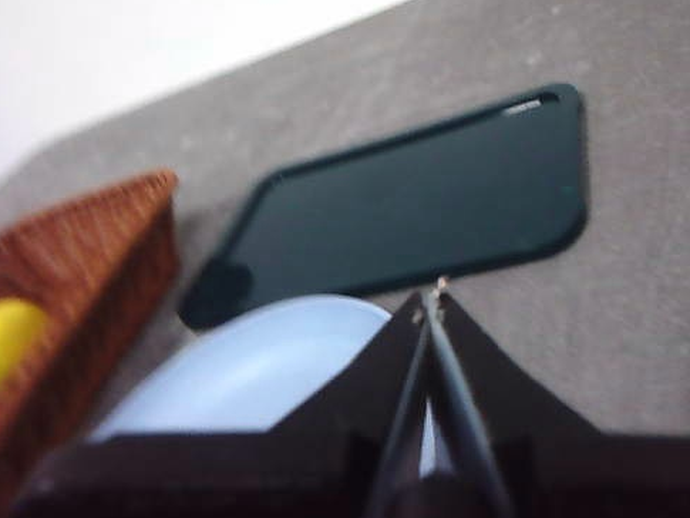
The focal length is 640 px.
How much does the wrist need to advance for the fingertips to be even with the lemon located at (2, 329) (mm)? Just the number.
229
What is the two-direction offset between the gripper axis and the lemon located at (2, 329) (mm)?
260 left, 152 down
